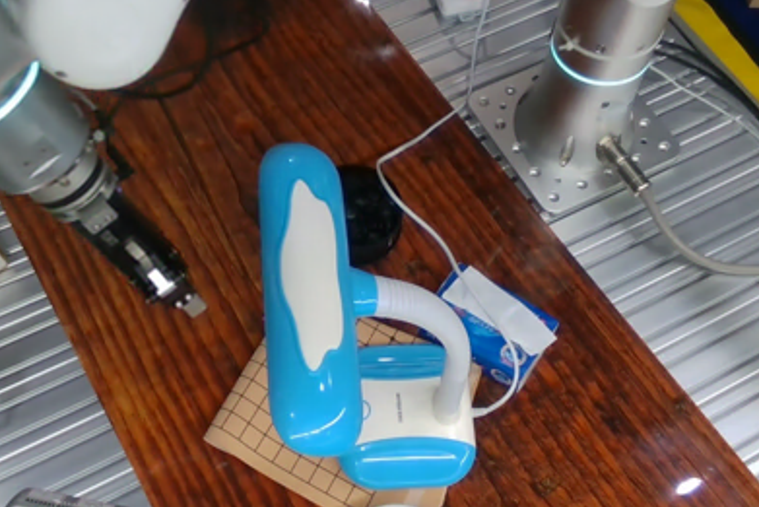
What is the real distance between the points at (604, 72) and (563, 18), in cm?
8.0
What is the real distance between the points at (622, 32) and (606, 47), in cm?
2.9
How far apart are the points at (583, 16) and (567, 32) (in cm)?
4.0
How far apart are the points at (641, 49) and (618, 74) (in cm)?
4.1
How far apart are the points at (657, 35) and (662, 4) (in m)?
0.054
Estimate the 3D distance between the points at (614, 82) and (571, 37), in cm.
7.7
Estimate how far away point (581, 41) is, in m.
1.037
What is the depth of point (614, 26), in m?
0.994
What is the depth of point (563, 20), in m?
1.053
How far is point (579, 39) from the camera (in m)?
1.037
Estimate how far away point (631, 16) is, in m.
0.978
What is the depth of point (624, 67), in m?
1.048
